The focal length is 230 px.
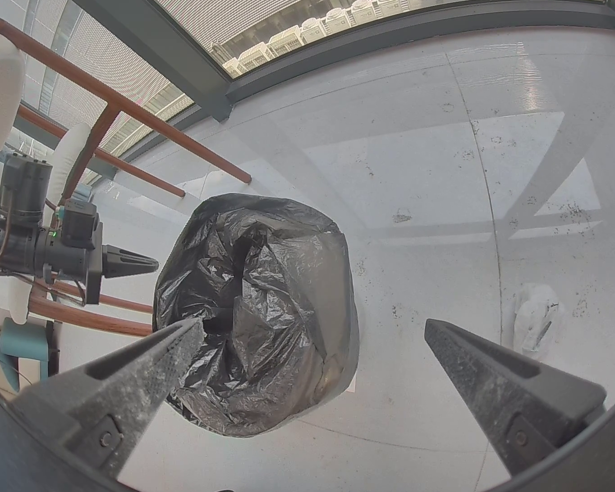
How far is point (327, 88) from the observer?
0.58 m

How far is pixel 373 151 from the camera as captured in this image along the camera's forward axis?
0.47 meters

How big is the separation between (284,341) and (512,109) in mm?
574

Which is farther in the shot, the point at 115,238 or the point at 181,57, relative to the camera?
the point at 115,238

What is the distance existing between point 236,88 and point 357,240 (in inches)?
30.15

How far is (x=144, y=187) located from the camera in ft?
3.44

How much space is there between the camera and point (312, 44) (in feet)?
1.95

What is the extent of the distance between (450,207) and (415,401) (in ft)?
1.09

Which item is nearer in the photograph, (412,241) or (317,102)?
(412,241)

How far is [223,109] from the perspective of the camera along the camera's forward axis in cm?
78.6

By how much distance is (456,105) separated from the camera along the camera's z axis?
1.275ft

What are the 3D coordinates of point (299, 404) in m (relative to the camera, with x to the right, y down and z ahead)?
(-0.007, 0.131, 0.177)

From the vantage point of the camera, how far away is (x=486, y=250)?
322 millimetres

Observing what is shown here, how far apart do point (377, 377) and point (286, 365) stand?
0.27 m

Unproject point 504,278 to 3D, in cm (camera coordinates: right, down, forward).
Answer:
(30.9, 6.1, 29.9)

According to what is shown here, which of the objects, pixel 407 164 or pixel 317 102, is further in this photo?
pixel 317 102

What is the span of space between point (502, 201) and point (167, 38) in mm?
1000

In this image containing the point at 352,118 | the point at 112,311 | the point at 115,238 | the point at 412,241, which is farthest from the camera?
the point at 115,238

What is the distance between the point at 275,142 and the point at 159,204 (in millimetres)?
619

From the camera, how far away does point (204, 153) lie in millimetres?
495

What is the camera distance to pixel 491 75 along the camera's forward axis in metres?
0.35

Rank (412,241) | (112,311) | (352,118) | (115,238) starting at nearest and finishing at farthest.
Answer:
(412,241)
(352,118)
(112,311)
(115,238)

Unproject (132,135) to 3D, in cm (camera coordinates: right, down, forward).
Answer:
(-112.9, -65.4, 117.0)
